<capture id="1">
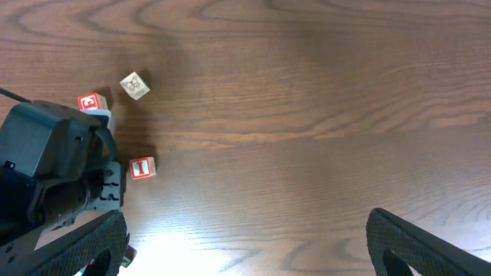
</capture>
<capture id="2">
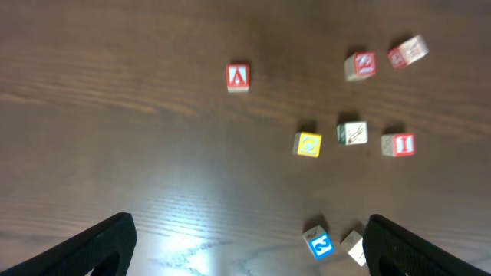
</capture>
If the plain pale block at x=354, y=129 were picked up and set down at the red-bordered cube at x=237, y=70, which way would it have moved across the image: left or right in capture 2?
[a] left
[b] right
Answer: [a]
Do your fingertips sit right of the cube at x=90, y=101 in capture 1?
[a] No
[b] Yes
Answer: [b]
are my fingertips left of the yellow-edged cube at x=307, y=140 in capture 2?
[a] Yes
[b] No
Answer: [a]
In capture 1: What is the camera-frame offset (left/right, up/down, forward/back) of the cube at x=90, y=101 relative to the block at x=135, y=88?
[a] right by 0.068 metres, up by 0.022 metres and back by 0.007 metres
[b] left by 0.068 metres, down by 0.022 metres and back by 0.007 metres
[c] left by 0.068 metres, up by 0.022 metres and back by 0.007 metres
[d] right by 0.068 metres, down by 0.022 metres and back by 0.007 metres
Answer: [b]
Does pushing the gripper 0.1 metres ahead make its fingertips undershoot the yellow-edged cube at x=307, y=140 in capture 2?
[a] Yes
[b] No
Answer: [a]
